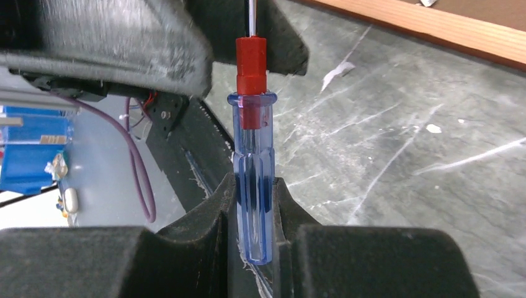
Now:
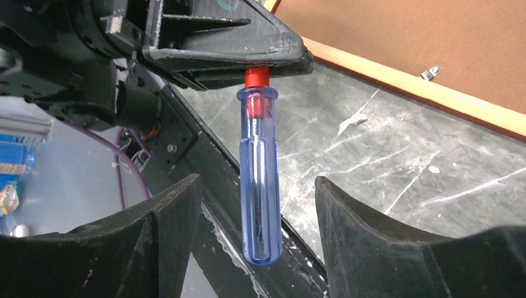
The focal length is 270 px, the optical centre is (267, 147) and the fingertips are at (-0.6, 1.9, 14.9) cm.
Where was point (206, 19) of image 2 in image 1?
out of view
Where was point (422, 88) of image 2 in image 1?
[420, 19]
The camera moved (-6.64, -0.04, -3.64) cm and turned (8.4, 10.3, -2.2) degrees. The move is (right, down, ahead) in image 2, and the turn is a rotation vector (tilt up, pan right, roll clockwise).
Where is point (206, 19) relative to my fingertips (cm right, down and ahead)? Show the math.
Same point in image 1: out of view, so can't triangulate
Depth by eye ≈ 14.9 cm
Right of the camera = (x - centre x) * depth / focal length = (206 - 267) * 14.9 / 270 = -3.4 cm
Down from the camera = (y - centre y) * depth / focal length = (19 - 147) * 14.9 / 270 = -7.1 cm
Offset = (right, down, depth) - fingertips = (-3.4, -7.1, 14.9) - (-0.6, 1.9, 14.9) = (-2.8, -9.0, 0.0) cm
Would closing now pinch that exact spot? no
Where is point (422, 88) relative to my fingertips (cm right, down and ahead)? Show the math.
Same point in image 1: (420, 19)
Lens distortion: small
Without the rotation = (420, 19) rotated by (-8.4, -10.3, 2.2) degrees = (359, 77)
Disparity in x = 359 - 422 = -63 px
Pixels from centre = 359 - 267 = 92 px
Depth = (focal length * move right - pixels from centre * move ahead) / disparity = (270 * (-6.64) - 92 * (-3.64)) / (-63) = (-1792.8 - (-334.88)) / (-63) = -1457.92 / (-63) = 23.1 cm
Right of the camera ≈ 13.4 cm
Down from the camera ≈ -5.1 cm
Offset = (right, down, depth) - fingertips = (13.4, -5.1, 23.1) - (-0.6, 1.9, 14.9) = (14.0, -7.0, 8.2) cm
Would closing now pinch that exact spot? no
